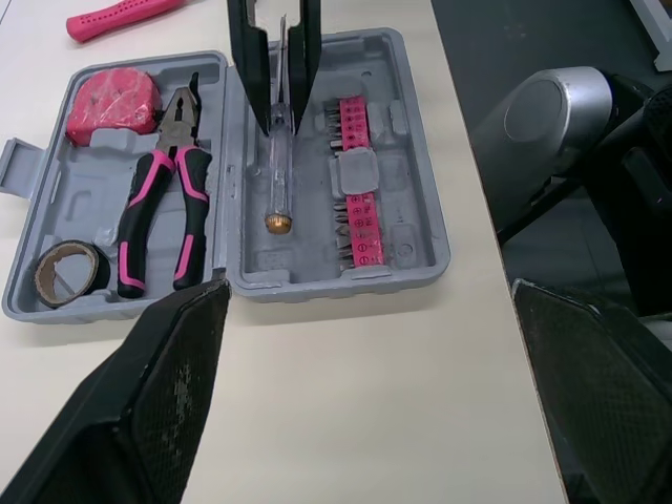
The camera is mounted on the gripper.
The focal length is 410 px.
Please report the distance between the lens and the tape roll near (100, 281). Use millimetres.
232 mm

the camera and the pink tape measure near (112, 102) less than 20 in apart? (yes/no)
Yes

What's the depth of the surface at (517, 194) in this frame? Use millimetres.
398 mm

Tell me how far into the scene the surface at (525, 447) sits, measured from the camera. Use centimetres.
19.0 cm

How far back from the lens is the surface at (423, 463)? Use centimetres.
19.1 cm

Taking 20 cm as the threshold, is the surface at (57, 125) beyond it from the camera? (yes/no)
Yes

